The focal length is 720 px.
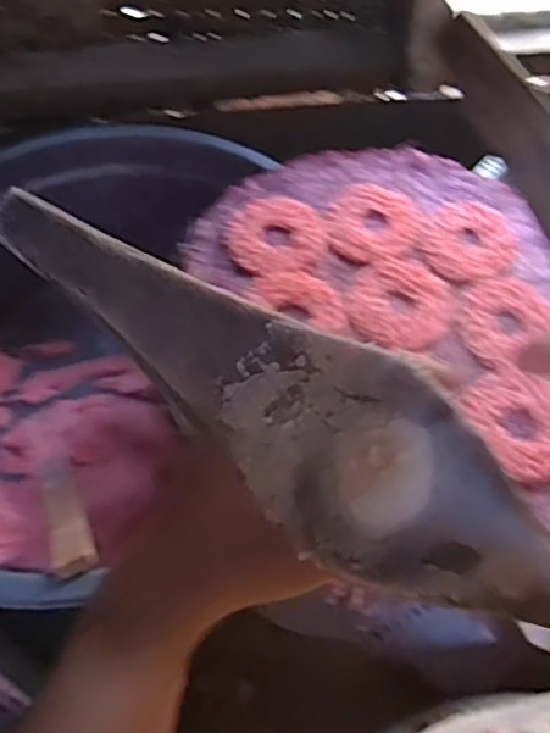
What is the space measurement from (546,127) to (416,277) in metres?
0.322

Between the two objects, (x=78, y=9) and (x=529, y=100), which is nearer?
(x=529, y=100)

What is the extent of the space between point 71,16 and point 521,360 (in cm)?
73.0

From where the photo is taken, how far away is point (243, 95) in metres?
0.887

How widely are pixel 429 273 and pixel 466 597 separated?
0.367 meters

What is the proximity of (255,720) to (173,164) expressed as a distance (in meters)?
0.472

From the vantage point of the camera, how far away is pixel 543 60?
91.3 centimetres

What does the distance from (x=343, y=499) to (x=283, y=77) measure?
759 mm

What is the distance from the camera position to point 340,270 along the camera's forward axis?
58.7 centimetres

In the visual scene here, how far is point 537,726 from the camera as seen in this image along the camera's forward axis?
0.334 meters

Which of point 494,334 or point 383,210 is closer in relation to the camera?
point 494,334

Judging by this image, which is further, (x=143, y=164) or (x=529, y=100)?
(x=143, y=164)

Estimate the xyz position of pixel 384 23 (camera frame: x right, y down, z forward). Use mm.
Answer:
(132, -415, 806)

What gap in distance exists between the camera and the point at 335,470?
0.763 feet

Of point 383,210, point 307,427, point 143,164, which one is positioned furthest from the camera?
point 143,164

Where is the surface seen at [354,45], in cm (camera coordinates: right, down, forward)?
(9.8, -40.1, 83.8)

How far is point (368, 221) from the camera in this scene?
60.1cm

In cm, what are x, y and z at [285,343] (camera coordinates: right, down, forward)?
(0.4, -0.8, 22.5)

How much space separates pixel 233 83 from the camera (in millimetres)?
875

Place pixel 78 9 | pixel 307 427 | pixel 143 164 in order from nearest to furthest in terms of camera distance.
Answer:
pixel 307 427
pixel 143 164
pixel 78 9

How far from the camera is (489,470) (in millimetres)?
251

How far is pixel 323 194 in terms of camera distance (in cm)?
62.0

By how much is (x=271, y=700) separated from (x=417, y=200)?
1.357ft
